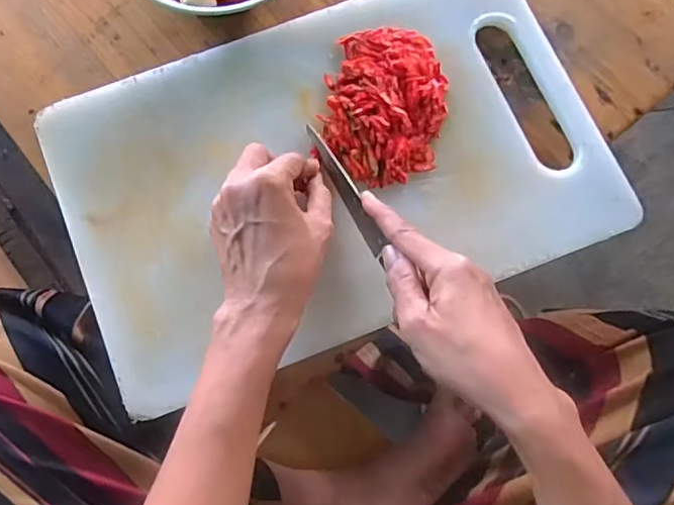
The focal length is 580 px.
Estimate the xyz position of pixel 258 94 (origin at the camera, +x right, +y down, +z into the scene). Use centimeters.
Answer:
(-6.3, -12.3, 44.1)

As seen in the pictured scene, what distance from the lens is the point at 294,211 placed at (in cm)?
35.7

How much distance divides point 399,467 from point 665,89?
378mm

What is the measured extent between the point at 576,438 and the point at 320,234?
0.582 ft

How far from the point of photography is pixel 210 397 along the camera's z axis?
32.8 cm

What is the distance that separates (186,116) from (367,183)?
0.145m

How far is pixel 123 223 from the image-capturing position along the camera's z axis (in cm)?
40.4

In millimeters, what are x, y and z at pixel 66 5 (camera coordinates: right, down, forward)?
(-223, -203, 442)

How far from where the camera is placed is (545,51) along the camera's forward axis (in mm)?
479

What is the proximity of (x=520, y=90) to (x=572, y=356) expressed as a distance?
0.908 ft

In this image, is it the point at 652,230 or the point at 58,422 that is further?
the point at 652,230

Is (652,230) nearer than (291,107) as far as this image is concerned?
No

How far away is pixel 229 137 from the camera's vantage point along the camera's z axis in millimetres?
432

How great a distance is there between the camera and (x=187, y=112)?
16.74 inches

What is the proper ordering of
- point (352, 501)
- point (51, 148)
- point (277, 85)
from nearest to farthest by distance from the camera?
point (51, 148) → point (277, 85) → point (352, 501)

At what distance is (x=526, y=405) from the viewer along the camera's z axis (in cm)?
31.7

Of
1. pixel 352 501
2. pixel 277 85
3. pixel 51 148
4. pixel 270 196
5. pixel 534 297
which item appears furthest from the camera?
pixel 534 297

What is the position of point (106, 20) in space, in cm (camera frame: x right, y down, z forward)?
(-18.9, -19.0, 44.6)

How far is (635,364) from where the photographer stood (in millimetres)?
565

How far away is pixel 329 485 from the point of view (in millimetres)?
512

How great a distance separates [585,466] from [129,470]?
30.0 centimetres

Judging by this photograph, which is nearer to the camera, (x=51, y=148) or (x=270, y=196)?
(x=270, y=196)

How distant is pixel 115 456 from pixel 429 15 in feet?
1.371
